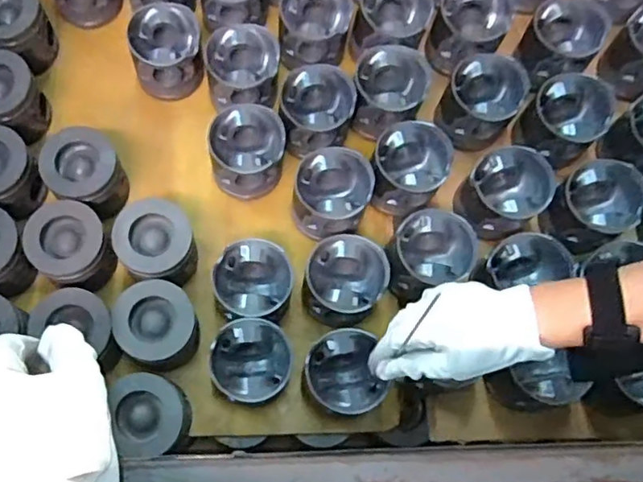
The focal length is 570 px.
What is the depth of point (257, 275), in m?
0.626
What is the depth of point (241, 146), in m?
0.660
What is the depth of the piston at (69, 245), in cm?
67.4
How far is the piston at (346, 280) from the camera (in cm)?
66.2
